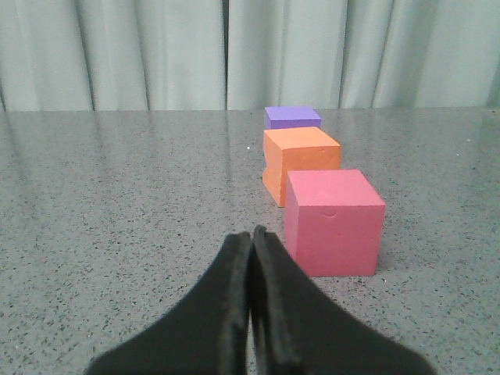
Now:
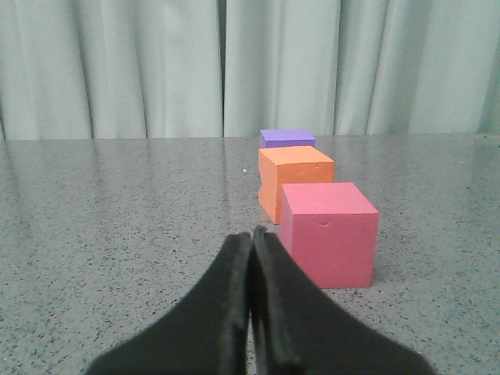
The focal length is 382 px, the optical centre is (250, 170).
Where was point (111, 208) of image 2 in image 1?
[115, 187]
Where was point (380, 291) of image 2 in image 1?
[383, 280]
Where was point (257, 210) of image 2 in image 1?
[261, 192]
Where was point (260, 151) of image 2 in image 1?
[265, 132]
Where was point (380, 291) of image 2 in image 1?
[384, 279]
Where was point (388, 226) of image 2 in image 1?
[393, 210]
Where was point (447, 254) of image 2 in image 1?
[451, 240]
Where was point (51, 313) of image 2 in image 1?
[59, 300]
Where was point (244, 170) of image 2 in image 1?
[248, 147]
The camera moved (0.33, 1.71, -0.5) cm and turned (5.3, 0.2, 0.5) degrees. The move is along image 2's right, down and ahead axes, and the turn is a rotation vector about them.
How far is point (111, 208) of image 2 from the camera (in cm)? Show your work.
Same point in image 1: (115, 187)
Lens distortion: small
Corrected for the turn = (115, 187) rotated by (-5.3, -0.2, -0.5) degrees = (113, 224)
Parallax in y = 224 - 208 = 16 px
Pixels from centre = 224 - 170 = 54 px
Depth = (focal length × move down - pixels from centre × move ahead) / parallax = (382 × 1.71 - 54 × (-0.5)) / 16 = (653.22 - (-27)) / 16 = 680.22 / 16 = 42.5 cm
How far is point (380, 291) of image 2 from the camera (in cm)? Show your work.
Same point in image 1: (383, 280)
Lens distortion: small
Corrected for the turn = (383, 280) rotated by (-5.3, -0.2, -0.5) degrees = (387, 318)
Parallax in y = 318 - 291 = 27 px
Pixels from centre = 318 - 170 = 148 px
Depth = (focal length × move down - pixels from centre × move ahead) / parallax = (382 × 1.71 - 148 × (-0.5)) / 27 = (653.22 - (-74)) / 27 = 727.22 / 27 = 26.9 cm
